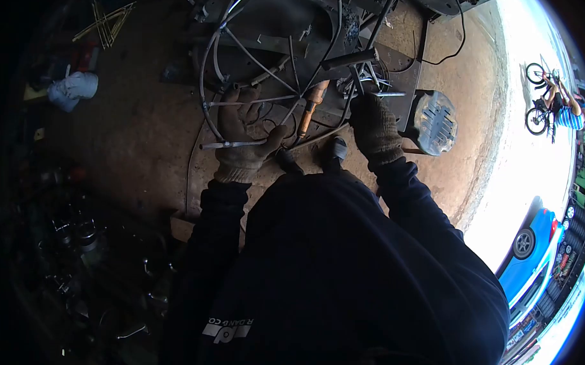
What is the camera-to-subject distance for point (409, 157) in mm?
1253

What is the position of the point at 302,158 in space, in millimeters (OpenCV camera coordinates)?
(66, -154, 1253)

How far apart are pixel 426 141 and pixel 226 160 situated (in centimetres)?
88.6

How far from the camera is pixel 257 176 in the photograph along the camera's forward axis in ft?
4.269

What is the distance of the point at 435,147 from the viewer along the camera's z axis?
76.7cm

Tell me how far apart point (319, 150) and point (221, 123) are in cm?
101.4

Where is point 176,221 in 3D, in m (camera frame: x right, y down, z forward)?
(-0.875, 0.284, 1.285)

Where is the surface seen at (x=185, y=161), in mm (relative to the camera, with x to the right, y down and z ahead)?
(-785, -158, 1292)

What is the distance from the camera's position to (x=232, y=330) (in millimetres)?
149

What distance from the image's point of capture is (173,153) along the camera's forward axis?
4.223 feet

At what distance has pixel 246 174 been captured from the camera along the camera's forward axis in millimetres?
319

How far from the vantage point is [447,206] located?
4.913 ft

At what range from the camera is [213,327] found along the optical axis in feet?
0.494

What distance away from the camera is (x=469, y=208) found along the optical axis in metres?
1.584
